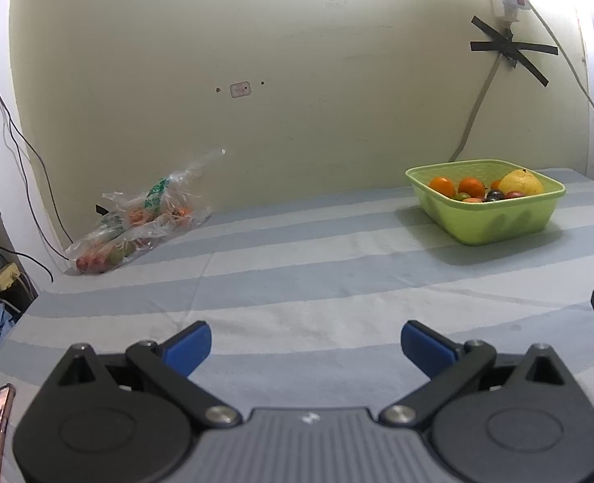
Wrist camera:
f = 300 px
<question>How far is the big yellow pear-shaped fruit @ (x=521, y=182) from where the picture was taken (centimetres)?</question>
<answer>27.1 cm</answer>
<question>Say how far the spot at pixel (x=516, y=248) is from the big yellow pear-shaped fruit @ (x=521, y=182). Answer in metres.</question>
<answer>0.080 m</answer>
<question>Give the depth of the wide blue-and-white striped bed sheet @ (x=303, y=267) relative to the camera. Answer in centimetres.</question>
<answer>31.9 cm</answer>
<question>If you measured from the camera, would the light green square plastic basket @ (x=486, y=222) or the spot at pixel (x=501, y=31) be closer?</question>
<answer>the light green square plastic basket @ (x=486, y=222)</answer>
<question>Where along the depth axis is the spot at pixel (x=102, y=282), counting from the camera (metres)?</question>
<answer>0.391 m</answer>
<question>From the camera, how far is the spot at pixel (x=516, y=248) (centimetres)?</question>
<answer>25.7 cm</answer>
